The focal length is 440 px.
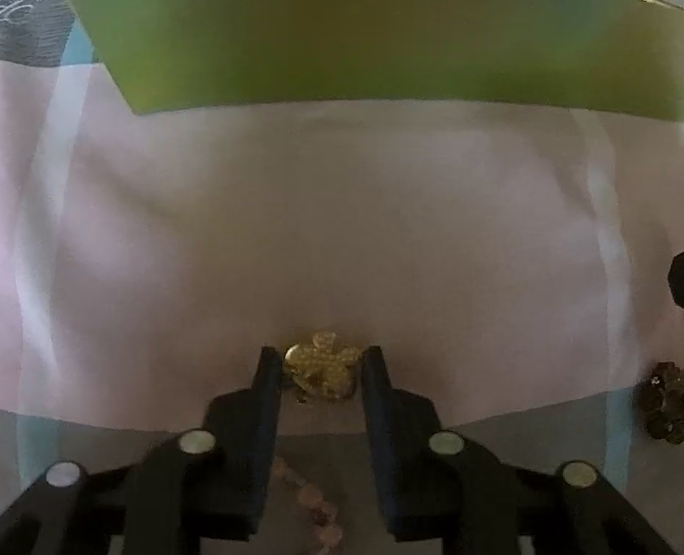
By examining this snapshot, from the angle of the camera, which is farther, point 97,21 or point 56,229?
point 56,229

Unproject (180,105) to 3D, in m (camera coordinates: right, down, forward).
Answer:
(-0.054, -0.057, 0.133)

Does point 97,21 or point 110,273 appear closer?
point 97,21

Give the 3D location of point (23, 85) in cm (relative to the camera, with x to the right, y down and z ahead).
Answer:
(-12.4, -7.3, 12.8)

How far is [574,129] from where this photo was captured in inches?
6.23

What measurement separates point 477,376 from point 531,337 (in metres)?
0.024

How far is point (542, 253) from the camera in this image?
147 mm

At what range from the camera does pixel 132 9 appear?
8.3cm

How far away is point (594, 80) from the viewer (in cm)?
13.7

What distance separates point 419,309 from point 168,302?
0.254ft

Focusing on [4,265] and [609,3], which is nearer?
[609,3]

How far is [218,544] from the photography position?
117 millimetres

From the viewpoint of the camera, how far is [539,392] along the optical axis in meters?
0.139

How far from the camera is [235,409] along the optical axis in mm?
92

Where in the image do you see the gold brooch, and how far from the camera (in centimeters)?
(323, 377), 12.3 centimeters

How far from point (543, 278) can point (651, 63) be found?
94mm

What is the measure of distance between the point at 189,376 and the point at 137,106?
9.0cm

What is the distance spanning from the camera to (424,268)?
0.140m
